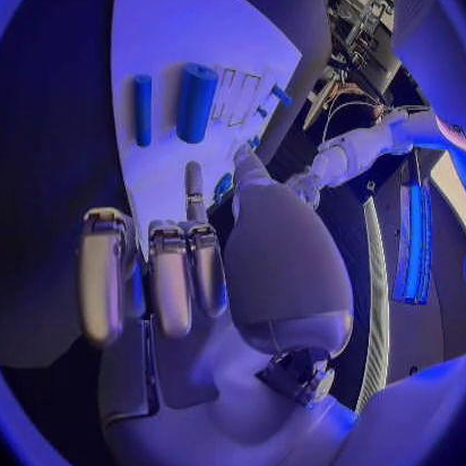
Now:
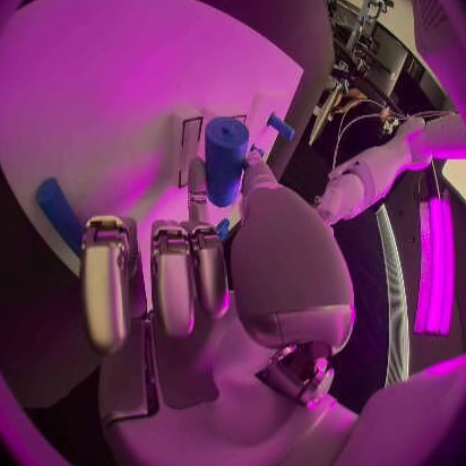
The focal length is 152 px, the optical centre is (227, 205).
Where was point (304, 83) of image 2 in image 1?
[302, 65]
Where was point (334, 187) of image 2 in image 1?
[321, 155]
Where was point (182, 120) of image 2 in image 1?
[222, 68]
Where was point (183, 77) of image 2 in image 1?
[225, 41]
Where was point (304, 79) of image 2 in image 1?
[302, 62]
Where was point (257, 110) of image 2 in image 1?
[264, 78]
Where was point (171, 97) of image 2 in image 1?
[216, 52]
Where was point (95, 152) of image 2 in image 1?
[167, 71]
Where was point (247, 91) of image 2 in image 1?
[259, 61]
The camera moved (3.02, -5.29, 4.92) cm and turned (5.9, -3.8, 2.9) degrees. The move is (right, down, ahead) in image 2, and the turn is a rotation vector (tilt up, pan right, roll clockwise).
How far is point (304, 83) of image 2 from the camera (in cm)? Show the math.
Match in image 1: (302, 65)
Lens distortion: too large to triangulate
Depth by eye ≈ 28.2 cm
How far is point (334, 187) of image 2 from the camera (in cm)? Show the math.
Match in image 1: (321, 155)
Lens distortion: too large to triangulate
Depth by eye ≈ 30.6 cm
